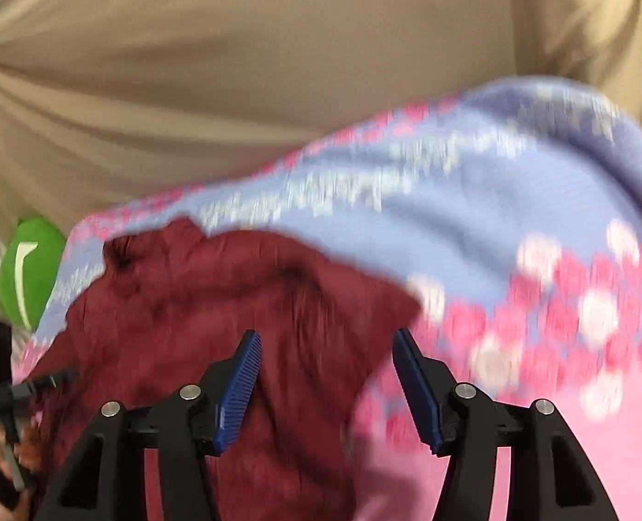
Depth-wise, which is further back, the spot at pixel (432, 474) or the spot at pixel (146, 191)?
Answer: the spot at pixel (146, 191)
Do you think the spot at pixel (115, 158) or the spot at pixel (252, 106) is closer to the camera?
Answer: the spot at pixel (252, 106)
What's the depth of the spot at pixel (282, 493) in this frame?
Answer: 14.4 cm
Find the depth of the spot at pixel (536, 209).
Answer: 19.3 cm
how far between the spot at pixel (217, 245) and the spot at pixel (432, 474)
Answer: 29.2 cm
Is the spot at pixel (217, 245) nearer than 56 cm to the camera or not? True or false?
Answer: true
